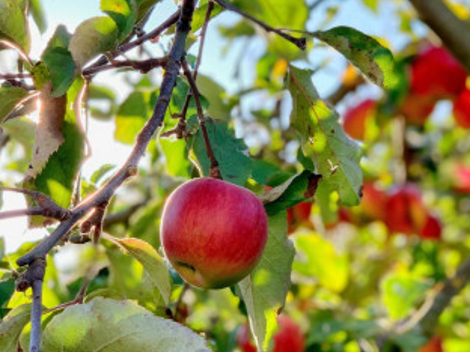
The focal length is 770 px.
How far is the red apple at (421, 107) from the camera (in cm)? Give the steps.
Edge pixels: (399, 107), (434, 107)
Physical span ≈ 12.0 cm
Apparent span = 434 − 399 = 35 px
Depth = focal length × physical span ÷ apparent span = 770 × 12.0 ÷ 35 = 264.0 cm
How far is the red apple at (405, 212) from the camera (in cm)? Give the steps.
Edge pixels: (405, 184), (405, 234)
Physical span ≈ 17.8 cm
Apparent span = 234 − 184 = 50 px
Depth = focal length × physical span ÷ apparent span = 770 × 17.8 ÷ 50 = 274.1 cm
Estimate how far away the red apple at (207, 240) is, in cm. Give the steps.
Edge pixels: (213, 178), (213, 289)
Physical span ≈ 12.6 cm
Apparent span = 289 − 178 = 111 px
Depth = focal length × physical span ÷ apparent span = 770 × 12.6 ÷ 111 = 87.4 cm
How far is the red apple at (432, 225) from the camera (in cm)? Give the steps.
Edge pixels: (430, 214), (430, 239)
Physical span ≈ 9.2 cm
Apparent span = 239 − 214 = 25 px
Depth = focal length × physical span ÷ apparent span = 770 × 9.2 ÷ 25 = 283.4 cm
